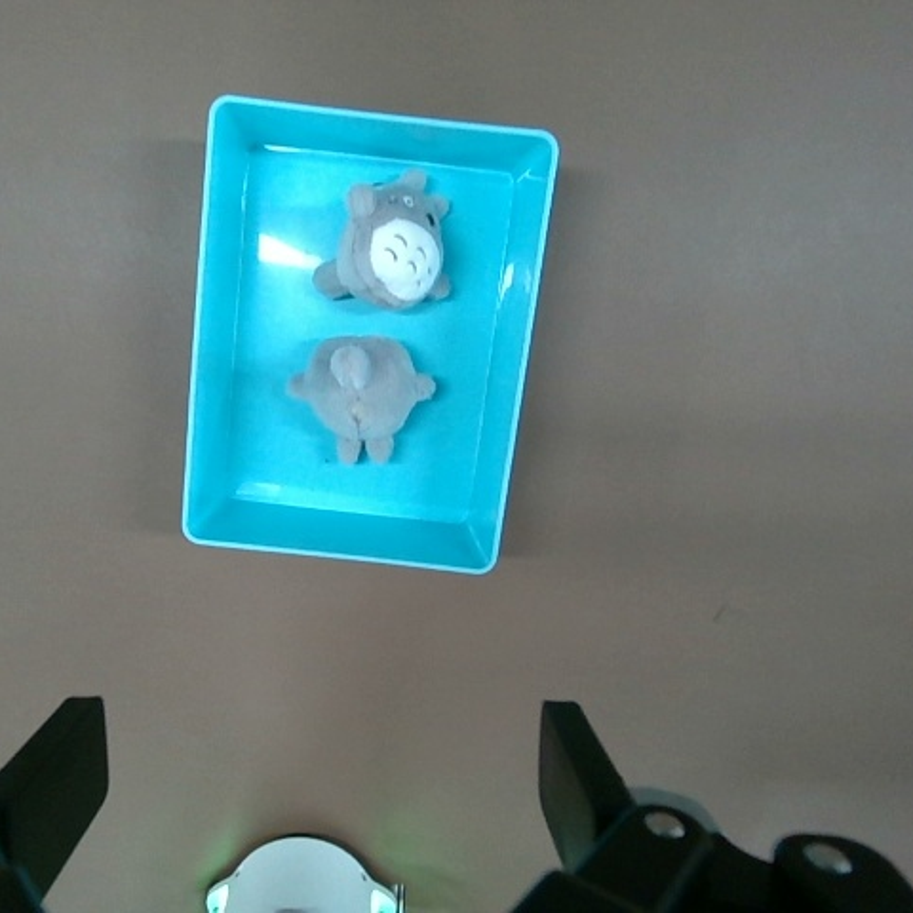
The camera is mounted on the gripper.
Q1. Specify the displacement of the fingertips to the container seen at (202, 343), resolved along the gripper's left-right, up-down and forward-back axes.
A1. That's 4.5 inches to the left, 4.7 inches up and 15.5 inches forward.

